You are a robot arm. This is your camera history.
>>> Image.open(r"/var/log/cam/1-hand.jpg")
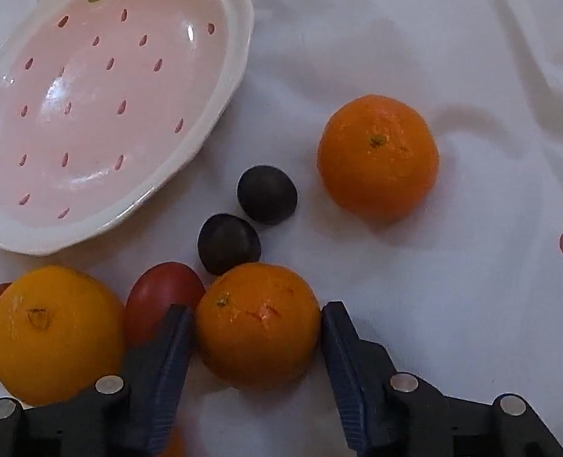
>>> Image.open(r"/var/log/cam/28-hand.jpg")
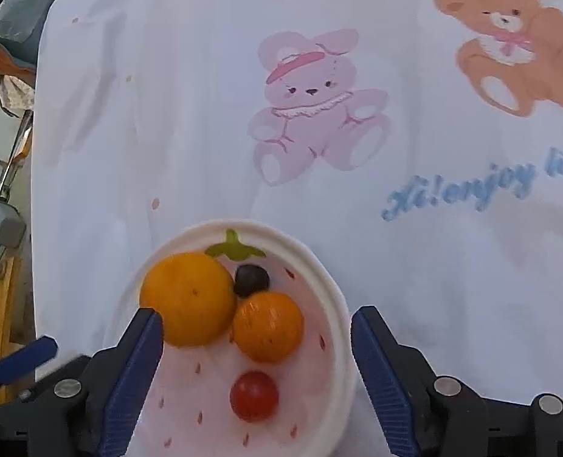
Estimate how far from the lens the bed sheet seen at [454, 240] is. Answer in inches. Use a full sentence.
The bed sheet seen at [454, 240] appears at a camera distance of 7.5 inches.

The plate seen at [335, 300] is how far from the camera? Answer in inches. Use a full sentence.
From the viewpoint of this photo, the plate seen at [335, 300] is 7.9 inches away.

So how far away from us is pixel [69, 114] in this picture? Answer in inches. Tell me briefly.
The distance from the camera to pixel [69, 114] is 15.1 inches.

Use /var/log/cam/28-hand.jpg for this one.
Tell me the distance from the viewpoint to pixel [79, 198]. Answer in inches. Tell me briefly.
The camera is separated from pixel [79, 198] by 13.7 inches.

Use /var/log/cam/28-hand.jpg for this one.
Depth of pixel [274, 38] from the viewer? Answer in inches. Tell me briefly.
Pixel [274, 38] sits 12.4 inches from the camera.

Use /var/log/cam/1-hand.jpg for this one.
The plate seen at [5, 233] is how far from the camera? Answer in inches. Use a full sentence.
The camera is separated from the plate seen at [5, 233] by 5.8 inches.

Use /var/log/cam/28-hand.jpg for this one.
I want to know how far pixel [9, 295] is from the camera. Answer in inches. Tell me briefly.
The distance between the lens and pixel [9, 295] is 45.8 inches.

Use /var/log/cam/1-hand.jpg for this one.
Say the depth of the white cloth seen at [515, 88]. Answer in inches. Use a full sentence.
Seen from the camera, the white cloth seen at [515, 88] lies at a depth of 5.2 inches.

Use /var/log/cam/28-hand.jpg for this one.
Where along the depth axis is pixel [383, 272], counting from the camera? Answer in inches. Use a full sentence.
The estimated depth of pixel [383, 272] from the camera is 8.2 inches.

